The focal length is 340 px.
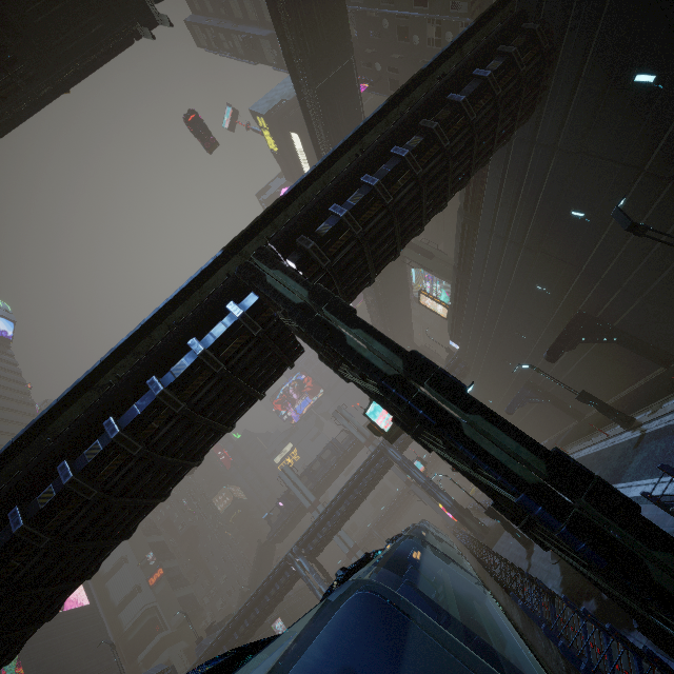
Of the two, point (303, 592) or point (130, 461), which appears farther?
point (303, 592)

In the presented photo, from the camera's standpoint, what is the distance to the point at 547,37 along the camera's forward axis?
11.2 m

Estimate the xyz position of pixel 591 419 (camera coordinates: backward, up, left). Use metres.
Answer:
(-25.00, -6.13, -18.87)

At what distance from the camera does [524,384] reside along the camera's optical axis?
30000 millimetres

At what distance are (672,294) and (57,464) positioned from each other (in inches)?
925

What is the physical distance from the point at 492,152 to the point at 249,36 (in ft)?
131

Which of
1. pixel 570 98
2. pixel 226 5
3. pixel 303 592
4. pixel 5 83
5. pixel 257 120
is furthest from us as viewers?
pixel 303 592

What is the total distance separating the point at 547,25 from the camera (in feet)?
37.2

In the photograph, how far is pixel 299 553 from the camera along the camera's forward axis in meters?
32.6

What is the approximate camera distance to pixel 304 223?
947 cm

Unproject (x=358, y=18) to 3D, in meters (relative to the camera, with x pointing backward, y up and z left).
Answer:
(-28.56, 27.00, -1.83)

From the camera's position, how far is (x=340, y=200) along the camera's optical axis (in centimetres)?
984

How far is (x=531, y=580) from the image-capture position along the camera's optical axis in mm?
11141

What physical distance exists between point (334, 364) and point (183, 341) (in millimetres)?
4219

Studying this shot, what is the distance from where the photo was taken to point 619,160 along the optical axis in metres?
12.9

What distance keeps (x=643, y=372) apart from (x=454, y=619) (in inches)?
883

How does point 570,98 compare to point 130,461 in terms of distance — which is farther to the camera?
point 570,98

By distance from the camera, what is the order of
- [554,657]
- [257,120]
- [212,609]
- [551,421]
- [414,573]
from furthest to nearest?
[212,609] > [257,120] > [551,421] > [554,657] > [414,573]

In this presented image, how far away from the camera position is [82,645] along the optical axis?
36.7 meters

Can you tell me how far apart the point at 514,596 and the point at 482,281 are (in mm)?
18759

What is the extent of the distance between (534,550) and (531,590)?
5785mm

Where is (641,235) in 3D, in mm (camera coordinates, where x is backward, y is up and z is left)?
(-9672, 2917, -8750)
